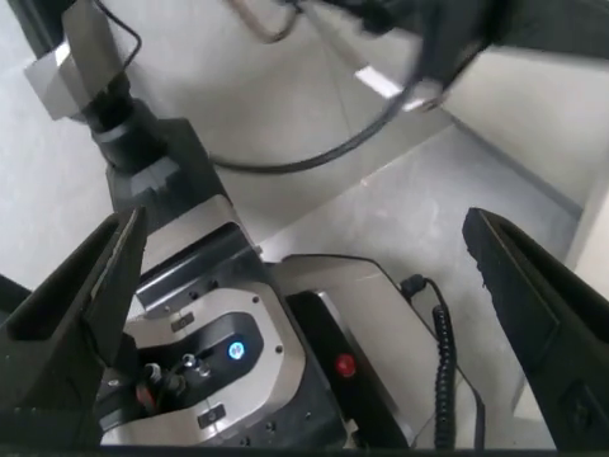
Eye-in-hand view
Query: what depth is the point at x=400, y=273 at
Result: 81.7cm
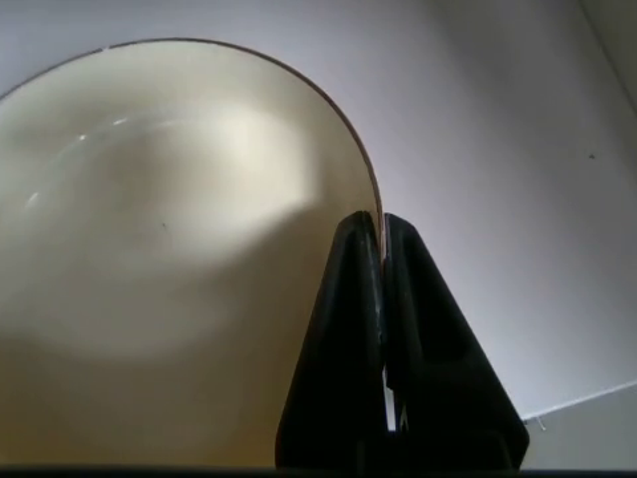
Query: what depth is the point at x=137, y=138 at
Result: 17.0cm
